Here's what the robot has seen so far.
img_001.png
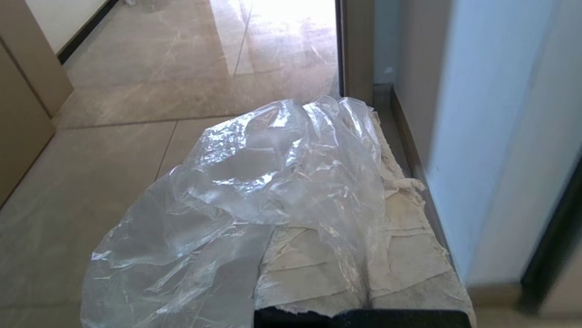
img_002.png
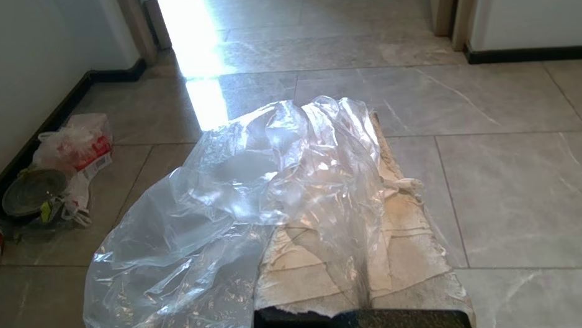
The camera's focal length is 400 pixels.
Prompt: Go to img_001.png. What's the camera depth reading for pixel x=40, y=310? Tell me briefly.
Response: 86.1 centimetres, roughly.

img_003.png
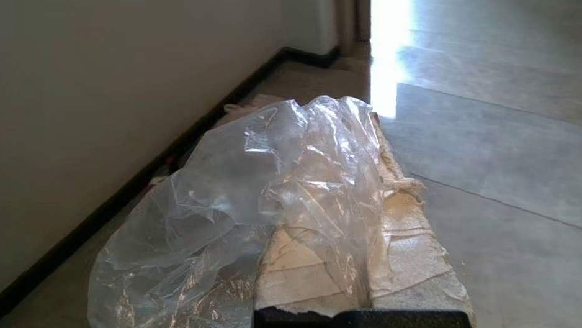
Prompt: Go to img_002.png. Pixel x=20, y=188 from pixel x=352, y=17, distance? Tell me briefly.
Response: The distance is about 132.6 centimetres.

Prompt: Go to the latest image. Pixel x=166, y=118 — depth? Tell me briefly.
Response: Looks like 108.6 centimetres.

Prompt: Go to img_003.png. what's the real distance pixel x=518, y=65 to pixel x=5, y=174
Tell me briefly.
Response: I'd say 142.5 centimetres.

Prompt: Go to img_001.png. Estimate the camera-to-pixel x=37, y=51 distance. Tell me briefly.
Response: About 130.8 centimetres.

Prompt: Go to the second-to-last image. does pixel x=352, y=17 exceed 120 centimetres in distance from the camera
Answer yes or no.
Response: Yes.

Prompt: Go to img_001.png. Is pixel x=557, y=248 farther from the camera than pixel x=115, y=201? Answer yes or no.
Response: No.

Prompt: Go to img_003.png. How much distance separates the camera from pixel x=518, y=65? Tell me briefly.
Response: It's about 127.4 centimetres away.

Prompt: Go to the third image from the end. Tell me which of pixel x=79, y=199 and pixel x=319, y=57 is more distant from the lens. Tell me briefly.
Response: It's pixel x=319, y=57.

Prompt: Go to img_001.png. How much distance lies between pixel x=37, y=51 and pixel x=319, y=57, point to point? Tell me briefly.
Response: Looks like 94.3 centimetres.

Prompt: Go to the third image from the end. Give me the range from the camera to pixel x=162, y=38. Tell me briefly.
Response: It's roughly 175.5 centimetres from the lens.

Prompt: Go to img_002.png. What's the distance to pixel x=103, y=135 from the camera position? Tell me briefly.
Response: Estimated at 115.0 centimetres.

